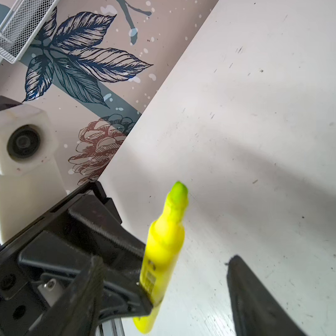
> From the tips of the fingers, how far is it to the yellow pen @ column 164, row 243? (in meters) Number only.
0.018
